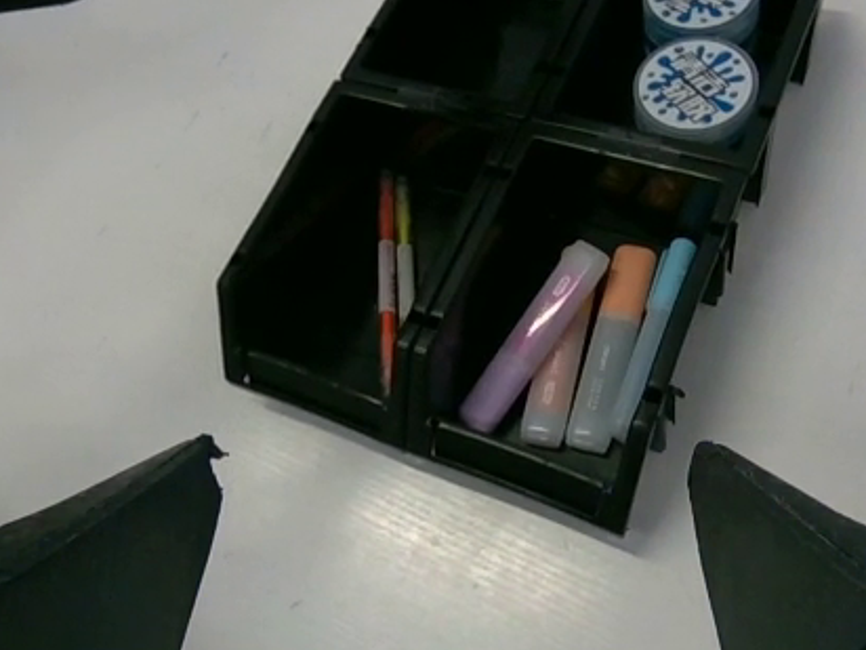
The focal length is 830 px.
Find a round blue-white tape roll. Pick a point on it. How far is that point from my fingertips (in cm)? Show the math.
Where the fingertips would meet: pixel (450, 462), depth: about 14.9 cm
Round blue-white tape roll: pixel (696, 89), depth: about 42.8 cm
Forward = object depth - fingertip depth = 42.8 - 14.9 = 27.9 cm
Right of the fingertips: about 11.7 cm
Down from the fingertips: about -15.8 cm
Distance = sqrt(forward^2 + right^2 + down^2) = sqrt(27.9^2 + 11.7^2 + (-15.8)^2) = 34.1 cm
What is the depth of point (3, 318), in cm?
56.1
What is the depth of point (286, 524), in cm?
45.9
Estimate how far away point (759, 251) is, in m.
0.464
